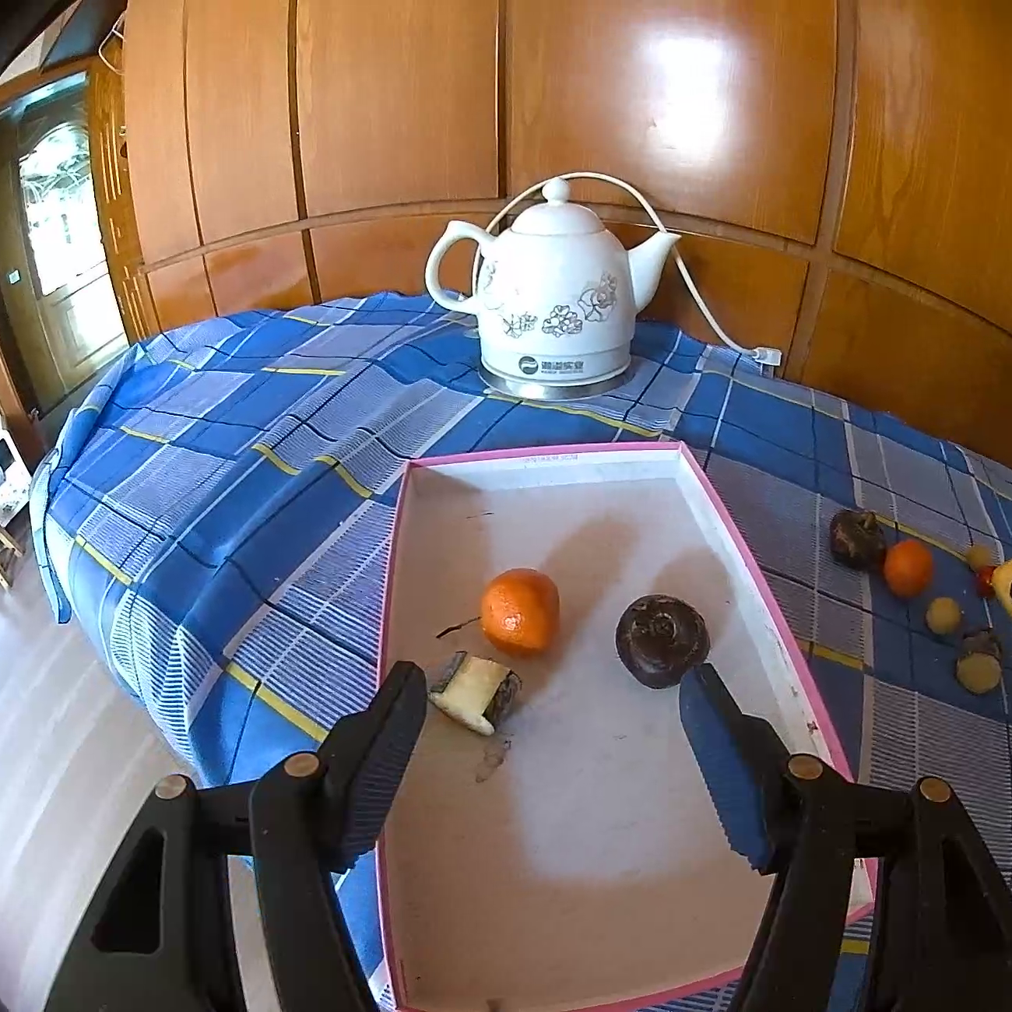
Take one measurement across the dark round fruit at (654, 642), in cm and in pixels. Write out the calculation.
True size ≈ 4.2 cm
Opposite edges: (626, 666), (695, 610)
Size in pixels = √((695 − 626)² + (666 − 610)²) = 89 px
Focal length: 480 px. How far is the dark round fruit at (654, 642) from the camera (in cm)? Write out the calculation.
Distance from the camera = focal length × true size / size in pixels = 480 × 4.2 / 89 = 22.7 cm
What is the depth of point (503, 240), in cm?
35.7
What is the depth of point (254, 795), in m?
0.060
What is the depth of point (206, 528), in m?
0.287
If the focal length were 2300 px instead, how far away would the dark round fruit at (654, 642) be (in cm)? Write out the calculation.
Distance from the camera = focal length × true size / size in pixels = 2300 × 4.2 / 89 = 108.5 cm
